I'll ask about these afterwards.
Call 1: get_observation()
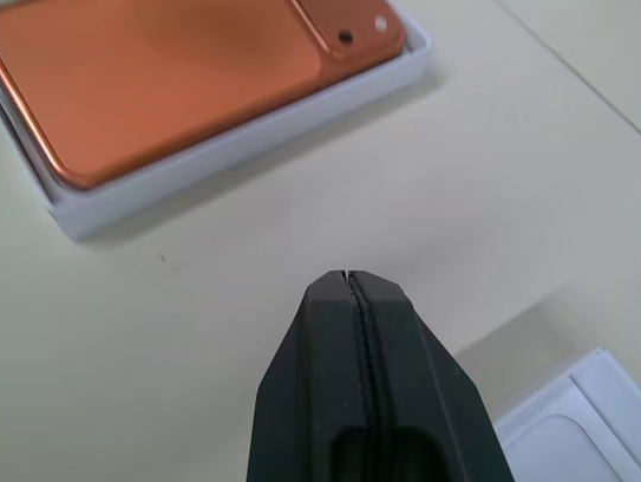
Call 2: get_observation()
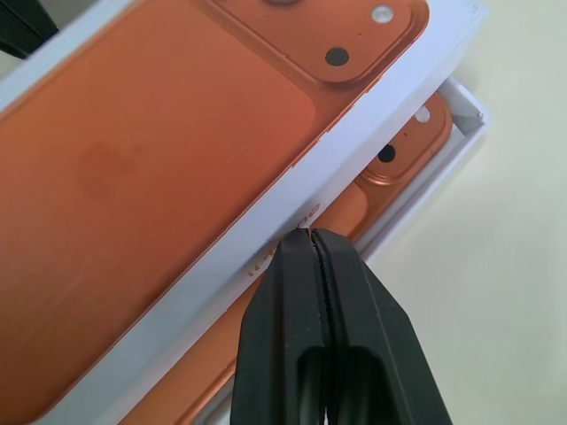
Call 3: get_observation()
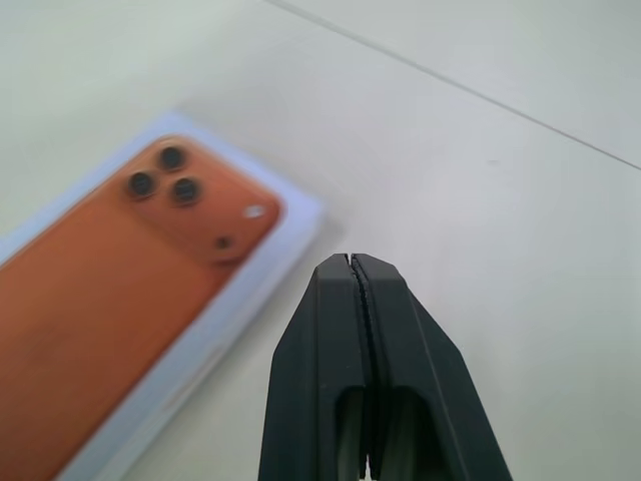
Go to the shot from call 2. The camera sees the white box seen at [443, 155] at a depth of 13.5 centimeters.
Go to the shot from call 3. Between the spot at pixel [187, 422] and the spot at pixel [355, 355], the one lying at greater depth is the spot at pixel [187, 422].
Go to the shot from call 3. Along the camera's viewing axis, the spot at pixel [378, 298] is 7.2 centimeters out.
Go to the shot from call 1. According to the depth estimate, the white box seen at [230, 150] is 19.2 centimeters from the camera.
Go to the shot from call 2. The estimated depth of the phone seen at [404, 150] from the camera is 13.1 centimeters.
